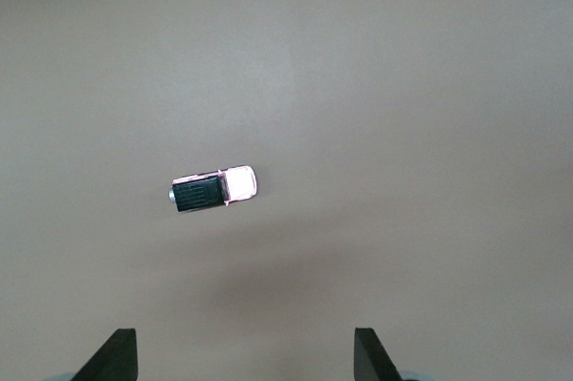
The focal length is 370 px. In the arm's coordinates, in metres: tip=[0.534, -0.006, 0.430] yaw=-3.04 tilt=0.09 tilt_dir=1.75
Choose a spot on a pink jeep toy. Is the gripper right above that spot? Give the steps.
Pink jeep toy: at (215, 189)
Where the gripper would land: (261, 186)
Offset right in the picture ≈ -0.068 m
Offset up in the picture ≈ 0.004 m
Picture right, in the arm's axes = (cos(yaw), sin(yaw)) = (cos(-3.04), sin(-3.04)) = (-0.995, -0.101)
Picture up, in the arm's axes = (-sin(yaw), cos(yaw)) = (0.101, -0.995)
Move = offset right × picture right + offset up × picture up = -0.068 × (-0.995, -0.101) + 0.004 × (0.101, -0.995) = (0.068, 0.003) m
New position = tip + move = (0.534, -0.006) + (0.068, 0.003) = (0.602, -0.003) m
Distance to move = √(0.068² + 0.003²) = 0.068 m
Lined up (within 0.02 m)? 0.068 ≥ 0.02, so no
